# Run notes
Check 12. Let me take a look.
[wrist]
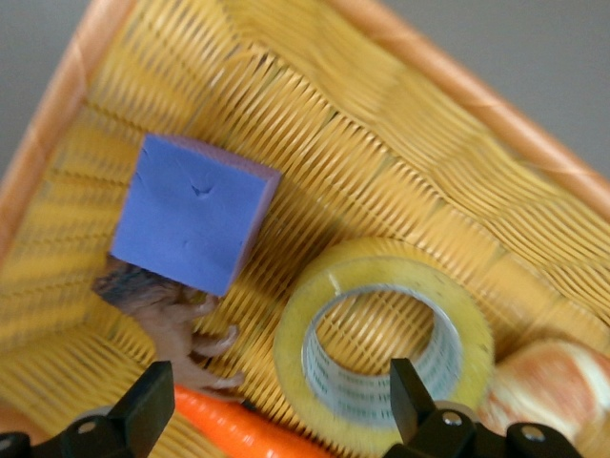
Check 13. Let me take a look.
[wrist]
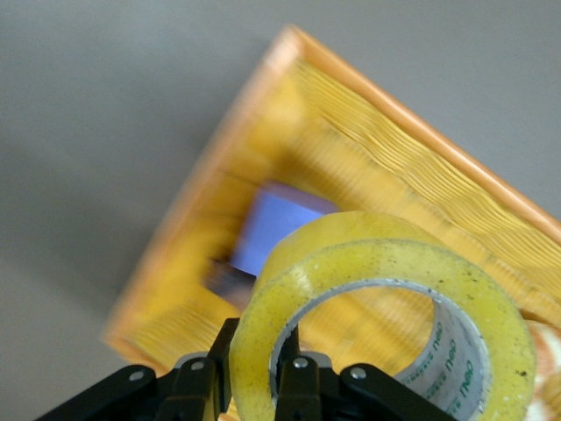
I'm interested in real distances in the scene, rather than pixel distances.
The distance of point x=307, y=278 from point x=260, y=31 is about twenty-three centimetres.
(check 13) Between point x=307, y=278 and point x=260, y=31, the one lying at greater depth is point x=260, y=31.
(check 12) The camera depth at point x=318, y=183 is twenty-one centimetres.
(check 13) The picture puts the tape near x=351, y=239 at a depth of eleven centimetres.
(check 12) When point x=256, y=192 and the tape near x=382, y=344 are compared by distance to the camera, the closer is point x=256, y=192.
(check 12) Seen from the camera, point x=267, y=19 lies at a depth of seventeen centimetres.
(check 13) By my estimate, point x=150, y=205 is thirty-one centimetres from the camera.
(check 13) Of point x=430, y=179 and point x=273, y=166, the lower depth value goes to point x=430, y=179.
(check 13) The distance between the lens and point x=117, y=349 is twenty-seven centimetres.
